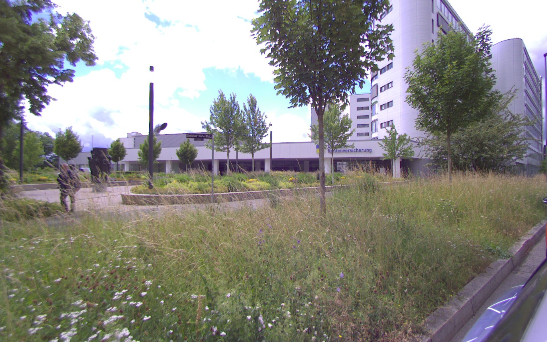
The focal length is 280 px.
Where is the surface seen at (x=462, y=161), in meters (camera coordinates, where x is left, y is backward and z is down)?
(-11.97, -17.54, -0.36)

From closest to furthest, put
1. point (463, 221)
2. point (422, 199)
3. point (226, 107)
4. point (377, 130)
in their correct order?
point (463, 221) < point (422, 199) < point (226, 107) < point (377, 130)

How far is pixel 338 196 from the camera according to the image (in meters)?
8.11

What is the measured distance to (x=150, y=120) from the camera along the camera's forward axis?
1353cm

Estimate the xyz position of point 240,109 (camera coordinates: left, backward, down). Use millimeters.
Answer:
(2191, -20867, -4156)

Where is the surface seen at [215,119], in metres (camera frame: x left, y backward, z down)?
(3.92, -20.44, -3.35)

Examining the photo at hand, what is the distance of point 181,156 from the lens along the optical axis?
139 ft

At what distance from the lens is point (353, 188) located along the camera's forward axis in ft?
28.8

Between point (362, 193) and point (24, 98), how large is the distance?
43.4 feet

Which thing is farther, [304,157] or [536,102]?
[536,102]

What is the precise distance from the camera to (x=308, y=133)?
71.5ft

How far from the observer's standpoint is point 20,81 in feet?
34.6

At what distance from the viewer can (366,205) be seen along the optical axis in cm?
733

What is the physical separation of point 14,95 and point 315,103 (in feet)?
39.7

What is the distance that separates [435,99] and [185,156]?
118 ft

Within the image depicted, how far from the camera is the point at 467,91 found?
36.4 ft

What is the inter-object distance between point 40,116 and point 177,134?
52.1 metres

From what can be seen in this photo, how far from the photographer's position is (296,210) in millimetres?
6904

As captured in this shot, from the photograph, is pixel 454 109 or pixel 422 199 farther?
pixel 454 109

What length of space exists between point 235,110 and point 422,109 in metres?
12.3

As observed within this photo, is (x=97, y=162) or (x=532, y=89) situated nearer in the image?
(x=97, y=162)

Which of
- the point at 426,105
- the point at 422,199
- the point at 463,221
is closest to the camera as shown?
the point at 463,221

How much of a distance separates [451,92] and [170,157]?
158ft
